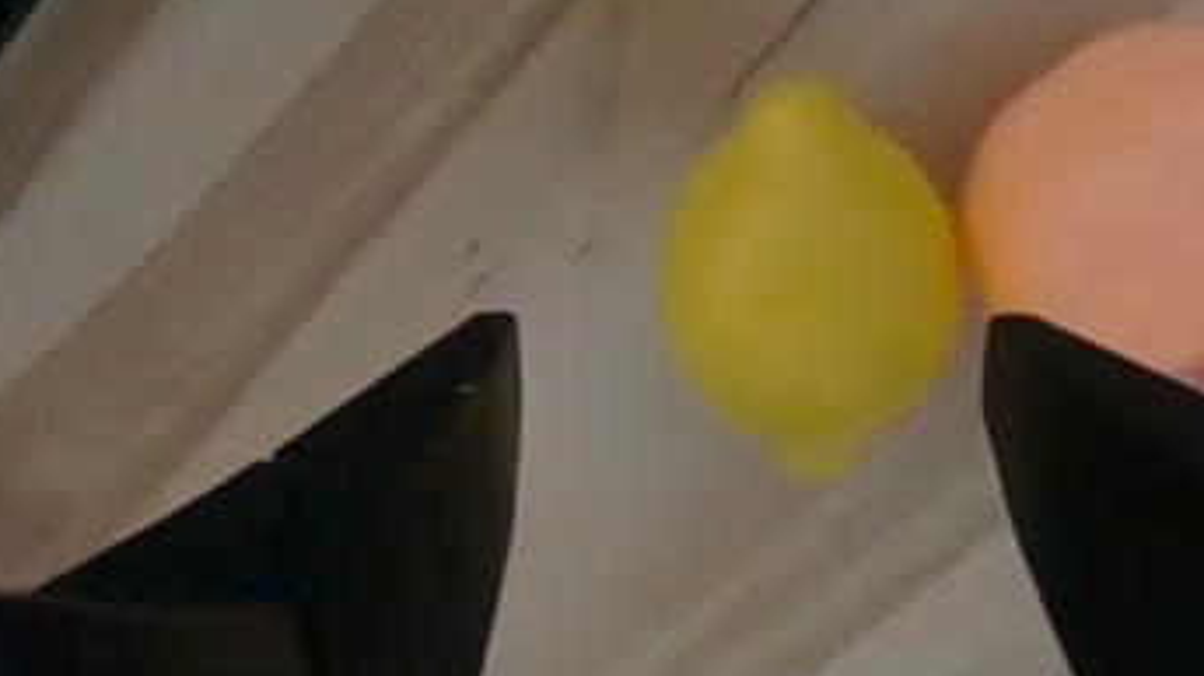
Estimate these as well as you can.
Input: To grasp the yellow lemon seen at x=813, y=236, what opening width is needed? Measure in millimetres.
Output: Just about 44 millimetres.
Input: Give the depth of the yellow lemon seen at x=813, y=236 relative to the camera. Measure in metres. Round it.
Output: I'd say 0.15 metres.
